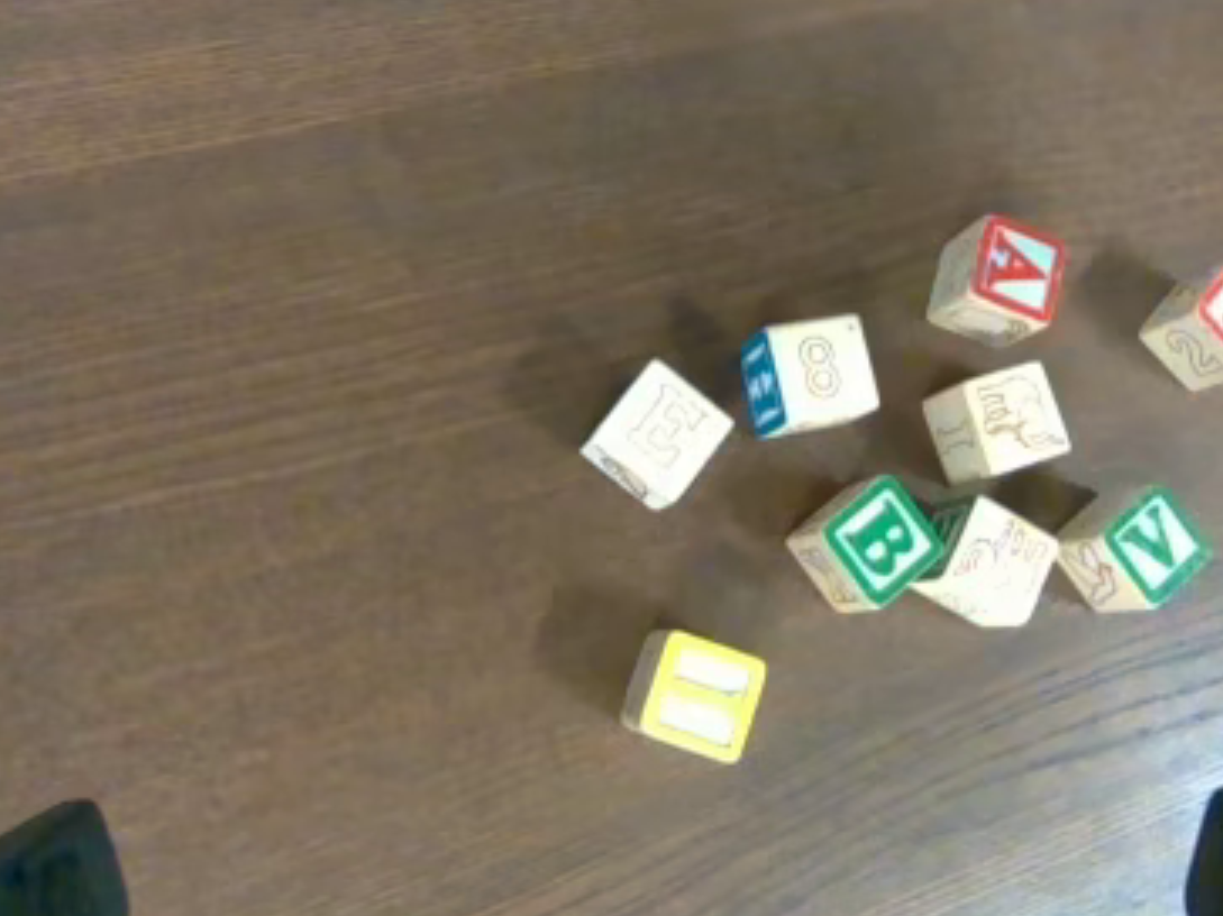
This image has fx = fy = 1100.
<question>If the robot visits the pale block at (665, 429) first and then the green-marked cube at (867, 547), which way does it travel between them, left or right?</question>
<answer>Right.</answer>
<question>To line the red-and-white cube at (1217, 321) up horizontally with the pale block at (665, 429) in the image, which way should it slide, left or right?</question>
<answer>Left.</answer>
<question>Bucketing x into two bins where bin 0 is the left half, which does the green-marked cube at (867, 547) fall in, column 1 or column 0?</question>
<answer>Column 1.</answer>
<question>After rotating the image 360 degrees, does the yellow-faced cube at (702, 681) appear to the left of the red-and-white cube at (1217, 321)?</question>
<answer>Yes.</answer>
